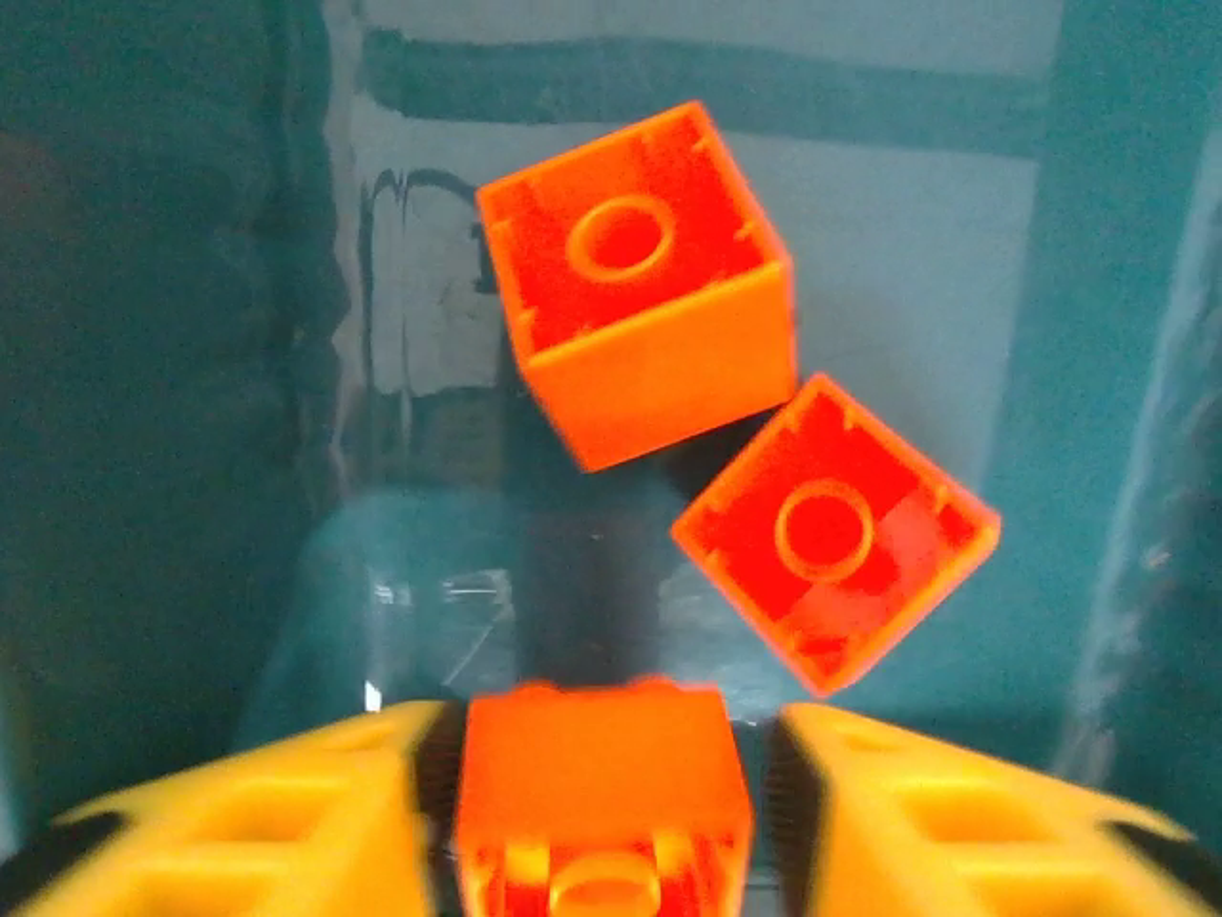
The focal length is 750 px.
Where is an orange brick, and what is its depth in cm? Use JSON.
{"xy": [604, 803], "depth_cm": 7.4}
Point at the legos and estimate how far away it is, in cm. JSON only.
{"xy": [640, 285], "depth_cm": 9.1}
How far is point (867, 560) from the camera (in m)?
0.104
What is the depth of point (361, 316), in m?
0.110
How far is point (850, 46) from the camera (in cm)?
10.8
